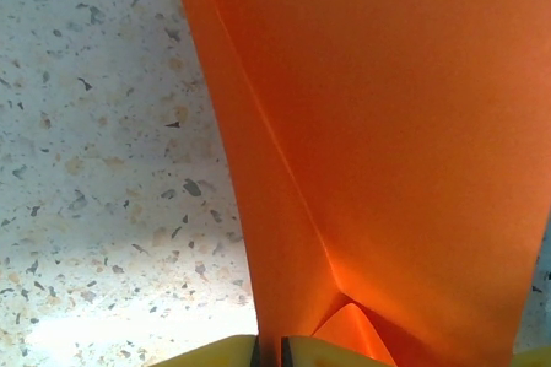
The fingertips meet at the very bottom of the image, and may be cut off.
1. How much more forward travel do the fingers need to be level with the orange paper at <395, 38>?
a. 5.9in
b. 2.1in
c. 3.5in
b
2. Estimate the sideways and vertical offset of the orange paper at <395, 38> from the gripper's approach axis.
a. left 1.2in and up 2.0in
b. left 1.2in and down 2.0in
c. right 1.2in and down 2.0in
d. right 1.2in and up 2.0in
d
